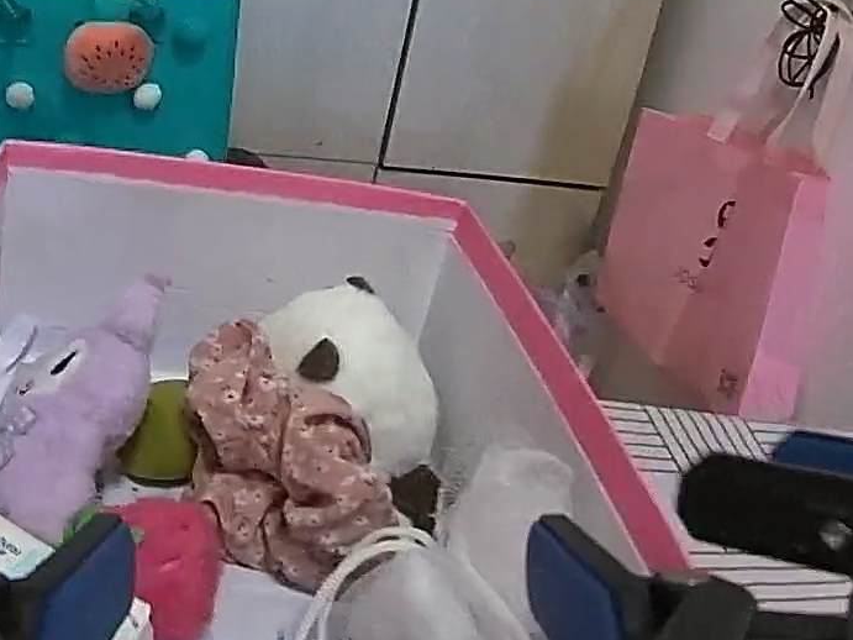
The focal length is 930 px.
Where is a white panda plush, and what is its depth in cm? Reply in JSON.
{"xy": [336, 337], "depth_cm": 35.8}
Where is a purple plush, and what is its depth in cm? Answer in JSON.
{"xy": [75, 398], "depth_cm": 31.5}
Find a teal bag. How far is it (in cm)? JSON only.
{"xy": [35, 47], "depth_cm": 79.3}
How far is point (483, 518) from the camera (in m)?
0.254
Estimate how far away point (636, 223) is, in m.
1.034
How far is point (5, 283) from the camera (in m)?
0.393
